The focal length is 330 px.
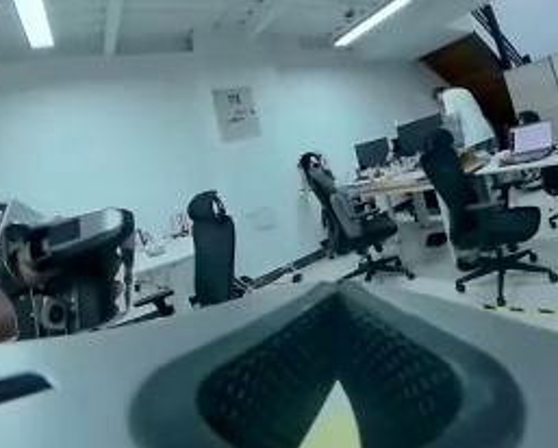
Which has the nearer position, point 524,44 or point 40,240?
point 40,240

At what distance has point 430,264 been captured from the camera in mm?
2731

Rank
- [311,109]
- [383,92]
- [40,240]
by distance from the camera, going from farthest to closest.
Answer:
[383,92] → [311,109] → [40,240]

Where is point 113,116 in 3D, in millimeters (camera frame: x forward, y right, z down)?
(3066, -1684, -989)

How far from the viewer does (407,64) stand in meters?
4.731

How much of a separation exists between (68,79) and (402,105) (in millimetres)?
4534

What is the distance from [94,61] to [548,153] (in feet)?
13.514

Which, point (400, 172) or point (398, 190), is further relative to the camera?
point (400, 172)

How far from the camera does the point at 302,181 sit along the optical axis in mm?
3944

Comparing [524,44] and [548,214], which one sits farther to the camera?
[524,44]

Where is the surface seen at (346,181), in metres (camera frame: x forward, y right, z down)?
(4.233, 0.876, -0.537)

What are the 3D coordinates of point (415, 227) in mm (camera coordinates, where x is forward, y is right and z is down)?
(3826, 1643, 91)

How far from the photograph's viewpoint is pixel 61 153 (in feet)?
9.468

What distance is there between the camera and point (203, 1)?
2.721m

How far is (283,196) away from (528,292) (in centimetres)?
269.0

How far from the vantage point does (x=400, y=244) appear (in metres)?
3.329

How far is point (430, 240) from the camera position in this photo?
3.176m

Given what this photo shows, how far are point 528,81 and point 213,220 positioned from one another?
564.9 cm

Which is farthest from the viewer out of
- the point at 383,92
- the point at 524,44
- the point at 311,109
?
the point at 524,44

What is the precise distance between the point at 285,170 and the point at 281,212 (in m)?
0.485

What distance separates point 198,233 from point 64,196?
1834 millimetres

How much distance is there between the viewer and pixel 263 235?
3.739 meters

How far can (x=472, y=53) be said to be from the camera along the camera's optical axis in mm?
4512
